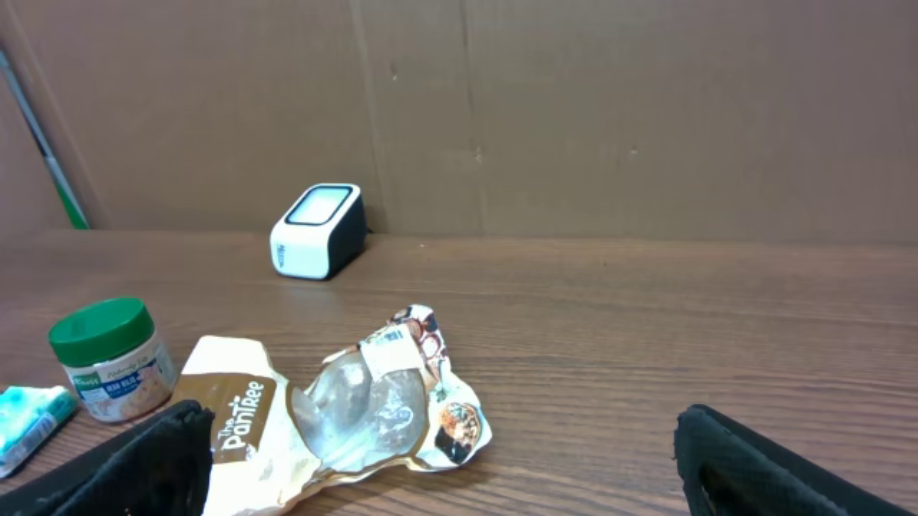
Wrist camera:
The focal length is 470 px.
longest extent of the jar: 0.099 m
